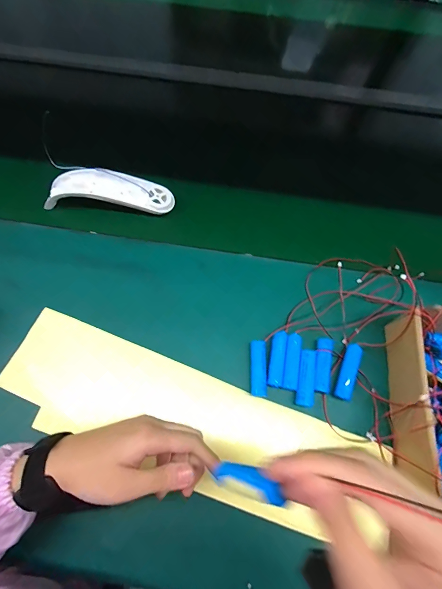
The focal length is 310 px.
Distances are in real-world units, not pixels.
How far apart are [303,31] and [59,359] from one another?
4.738 ft

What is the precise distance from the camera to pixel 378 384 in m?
0.412

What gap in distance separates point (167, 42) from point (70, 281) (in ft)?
5.336

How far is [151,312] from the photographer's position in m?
0.430

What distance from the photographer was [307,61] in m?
1.307

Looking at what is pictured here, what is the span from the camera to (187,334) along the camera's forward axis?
1.458 ft

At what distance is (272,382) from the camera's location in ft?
1.266

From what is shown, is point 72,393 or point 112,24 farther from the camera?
point 112,24

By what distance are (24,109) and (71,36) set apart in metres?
0.412

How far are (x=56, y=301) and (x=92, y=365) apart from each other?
0.964 feet

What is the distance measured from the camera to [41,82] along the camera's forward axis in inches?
41.16

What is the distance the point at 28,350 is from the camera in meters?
0.570

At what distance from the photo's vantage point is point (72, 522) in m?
0.313

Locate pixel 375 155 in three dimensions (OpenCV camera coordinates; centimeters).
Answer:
(68.3, -62.0, 140.9)

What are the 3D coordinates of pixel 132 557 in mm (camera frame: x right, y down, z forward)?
(-91, 267, 323)

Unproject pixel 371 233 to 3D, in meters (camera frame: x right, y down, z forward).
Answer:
(0.257, -0.106, 0.552)

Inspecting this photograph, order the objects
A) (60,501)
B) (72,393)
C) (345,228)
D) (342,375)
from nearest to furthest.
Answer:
(60,501) < (342,375) < (345,228) < (72,393)

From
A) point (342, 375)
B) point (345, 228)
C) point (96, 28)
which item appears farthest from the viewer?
point (96, 28)

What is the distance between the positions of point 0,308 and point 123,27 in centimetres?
153.4

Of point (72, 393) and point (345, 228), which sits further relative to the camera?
point (72, 393)

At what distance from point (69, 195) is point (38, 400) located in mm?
409

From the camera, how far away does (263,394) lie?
1.249 feet

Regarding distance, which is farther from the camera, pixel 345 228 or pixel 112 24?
pixel 112 24
